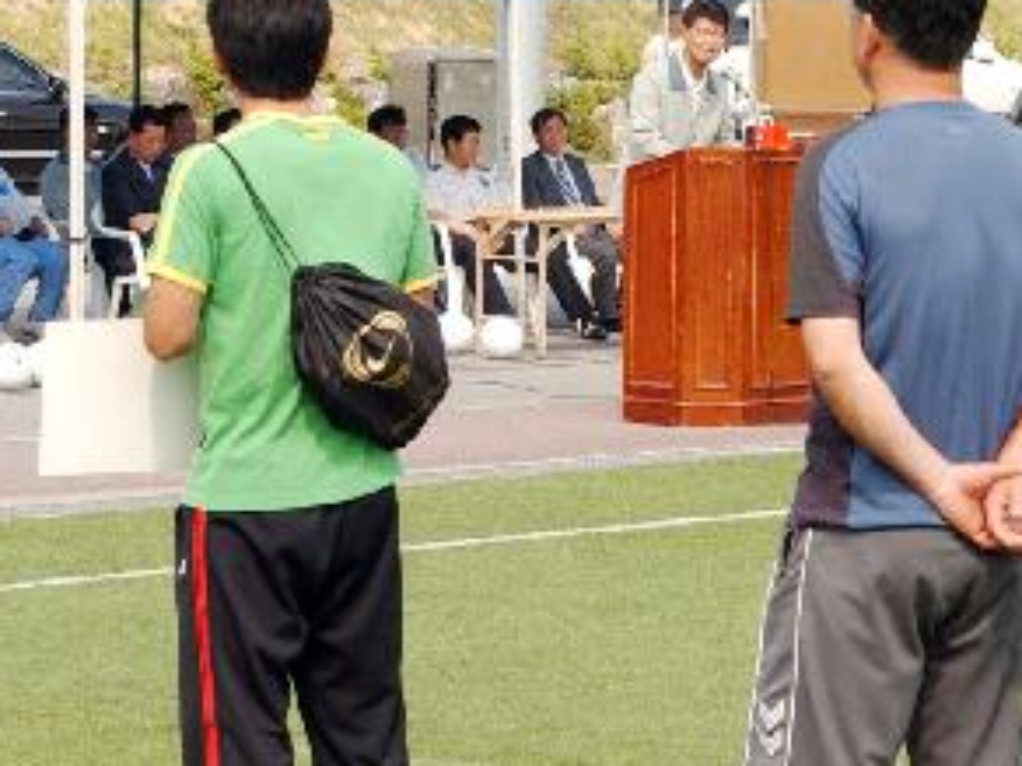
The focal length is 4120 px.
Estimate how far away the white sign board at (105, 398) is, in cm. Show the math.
Opposite edges: (114, 317), (114, 477)
True size ≈ 28.8 cm
Size in pixels = 477 − 317 = 160 px
Depth = focal length × true size / size in pixels = 4120 × 28.8 / 160 = 741.6 cm
